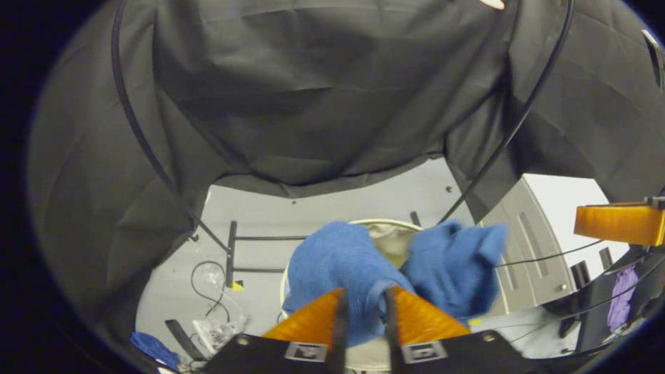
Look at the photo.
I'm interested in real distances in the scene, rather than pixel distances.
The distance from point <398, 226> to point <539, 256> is 38.2 cm.
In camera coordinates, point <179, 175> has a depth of 83.3 cm.
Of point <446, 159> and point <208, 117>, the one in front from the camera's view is point <208, 117>.
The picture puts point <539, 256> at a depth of 35.3 cm.
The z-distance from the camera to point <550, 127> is 63.1 cm.
